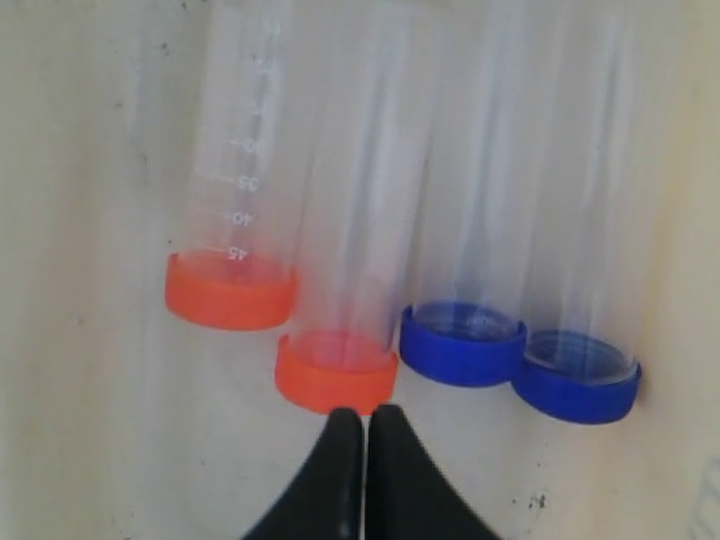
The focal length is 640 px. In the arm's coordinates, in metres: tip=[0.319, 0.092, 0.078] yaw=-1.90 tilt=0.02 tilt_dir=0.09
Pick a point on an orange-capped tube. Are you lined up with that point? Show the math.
Orange-capped tube: at (336, 360)
Where the gripper would land: (367, 315)
Gap right in the picture ≈ -0.008 m
Gap up in the picture ≈ -0.005 m
Picture right, in the arm's axes = (cos(yaw), sin(yaw)) = (cos(-1.90), sin(-1.90)) = (-0.323, -0.946)
Picture up, in the arm's axes = (-sin(yaw), cos(yaw)) = (0.946, -0.323)
Move = gap right × picture right + gap up × picture up = -0.008 × (-0.323, -0.946) + (-0.005) × (0.946, -0.323) = (-0.002, 0.009) m
Target = tip + move = (0.319, 0.092) + (-0.002, 0.009) = (0.317, 0.101) m
Length of the move = √((-0.002)² + 0.009²) = 0.009 m
Lined up (within 0.02 m)? 0.009 < 0.02, so yes
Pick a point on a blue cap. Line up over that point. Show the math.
Blue cap: at (463, 344)
Where the gripper would land: (367, 315)
Gap right in the picture ≈ 0.024 m
Gap up in the picture ≈ 0.003 m
Picture right, in the arm's axes = (cos(yaw), sin(yaw)) = (cos(-1.90), sin(-1.90)) = (-0.323, -0.946)
Picture up, in the arm's axes = (-sin(yaw), cos(yaw)) = (0.946, -0.323)
Move = gap right × picture right + gap up × picture up = 0.024 × (-0.323, -0.946) + 0.003 × (0.946, -0.323) = (-0.005, -0.024) m
Target = tip + move = (0.319, 0.092) + (-0.005, -0.024) = (0.314, 0.068) m
Length of the move = √((-0.005)² + (-0.024)²) = 0.025 m
Lined up already (within 0.02 m)? 0.025 ≥ 0.02, so no
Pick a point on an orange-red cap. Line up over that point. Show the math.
Orange-red cap: at (214, 291)
Where the gripper would land: (367, 315)
Gap right in the picture ≈ -0.038 m
Gap up in the picture ≈ 0.015 m
Picture right, in the arm's axes = (cos(yaw), sin(yaw)) = (cos(-1.90), sin(-1.90)) = (-0.323, -0.946)
Picture up, in the arm's axes = (-sin(yaw), cos(yaw)) = (0.946, -0.323)
Move = gap right × picture right + gap up × picture up = -0.038 × (-0.323, -0.946) + 0.015 × (0.946, -0.323) = (0.026, 0.031) m
Target = tip + move = (0.319, 0.092) + (0.026, 0.031) = (0.345, 0.123) m
Length of the move = √(0.026² + 0.031²) = 0.040 m
Lined up already (within 0.02 m)? 0.040 ≥ 0.02, so no
